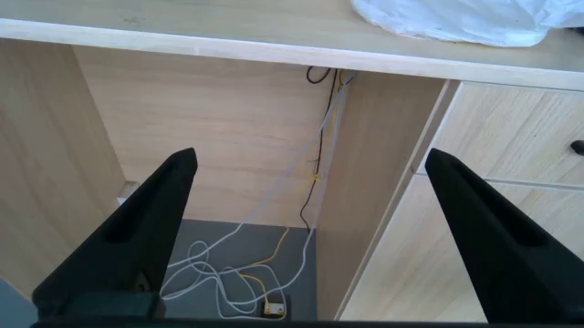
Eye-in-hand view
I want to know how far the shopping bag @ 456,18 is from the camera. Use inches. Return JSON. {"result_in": 11.5}
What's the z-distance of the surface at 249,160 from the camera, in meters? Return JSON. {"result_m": 1.027}
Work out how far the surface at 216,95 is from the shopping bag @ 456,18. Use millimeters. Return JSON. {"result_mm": 692}
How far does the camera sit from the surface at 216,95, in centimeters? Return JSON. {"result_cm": 86.7}
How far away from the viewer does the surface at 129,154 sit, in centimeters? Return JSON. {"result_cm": 101.8}
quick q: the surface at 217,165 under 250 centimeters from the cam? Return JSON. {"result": true}
